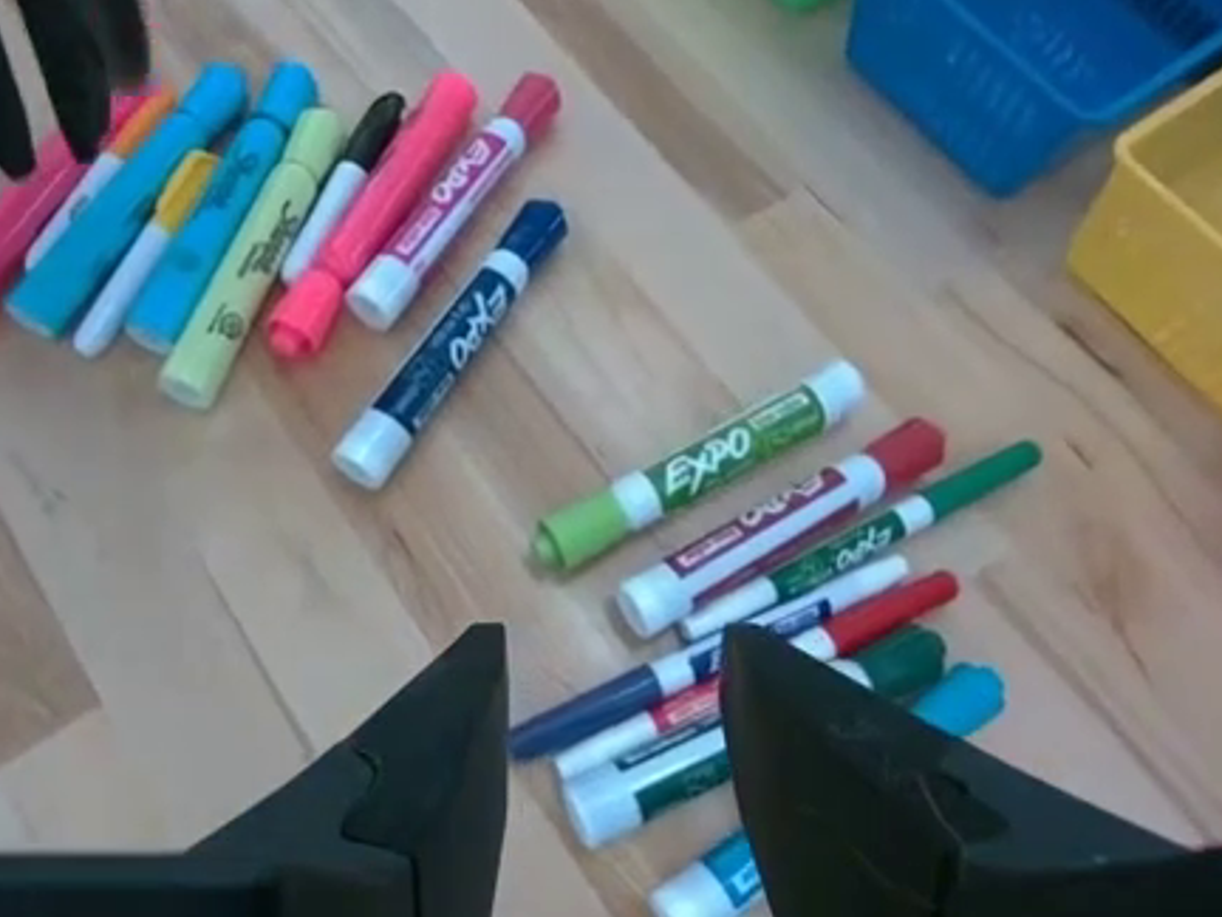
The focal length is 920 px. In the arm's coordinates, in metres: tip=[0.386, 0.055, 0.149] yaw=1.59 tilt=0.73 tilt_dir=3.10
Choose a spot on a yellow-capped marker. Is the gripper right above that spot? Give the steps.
Yellow-capped marker: at (199, 363)
Where the gripper would land: (528, 770)
Gap right in the picture ≈ -0.105 m
Gap up in the picture ≈ 0.119 m
Picture right, in the arm's axes = (cos(yaw), sin(yaw)) = (cos(1.59), sin(1.59)) = (-0.019, 1.000)
Picture up, in the arm's axes = (-sin(yaw), cos(yaw)) = (-1.000, -0.019)
Move = gap right × picture right + gap up × picture up = -0.105 × (-0.019, 1.000) + 0.119 × (-1.000, -0.019) = (-0.117, -0.107) m
Goal = tip + move = (0.386, 0.055) + (-0.117, -0.107) = (0.269, -0.052) m
Distance to move = √((-0.117)² + (-0.107)²) = 0.159 m
Lined up (within 0.02 m)? 0.159 ≥ 0.02, so no
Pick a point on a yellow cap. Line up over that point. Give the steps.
Yellow cap: at (179, 196)
Where the gripper would land: (528, 770)
Gap right in the picture ≈ -0.122 m
Gap up in the picture ≈ 0.186 m
Picture right, in the arm's axes = (cos(yaw), sin(yaw)) = (cos(1.59), sin(1.59)) = (-0.019, 1.000)
Picture up, in the arm's axes = (-sin(yaw), cos(yaw)) = (-1.000, -0.019)
Move = gap right × picture right + gap up × picture up = -0.122 × (-0.019, 1.000) + 0.186 × (-1.000, -0.019) = (-0.184, -0.126) m
Goal = tip + move = (0.386, 0.055) + (-0.184, -0.126) = (0.202, -0.071) m
Distance to move = √((-0.184)² + (-0.126)²) = 0.223 m
Lined up before the move (within 0.02 m)? 0.223 ≥ 0.02, so no
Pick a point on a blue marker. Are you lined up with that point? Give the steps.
Blue marker: at (55, 292)
Where the gripper would land: (528, 770)
Gap right in the picture ≈ -0.155 m
Gap up in the picture ≈ 0.145 m
Picture right, in the arm's axes = (cos(yaw), sin(yaw)) = (cos(1.59), sin(1.59)) = (-0.019, 1.000)
Picture up, in the arm's axes = (-sin(yaw), cos(yaw)) = (-1.000, -0.019)
Move = gap right × picture right + gap up × picture up = -0.155 × (-0.019, 1.000) + 0.145 × (-1.000, -0.019) = (-0.142, -0.158) m
Goal = tip + move = (0.386, 0.055) + (-0.142, -0.158) = (0.244, -0.103) m
Distance to move = √((-0.142)² + (-0.158)²) = 0.212 m
Lined up (within 0.02 m)? 0.212 ≥ 0.02, so no
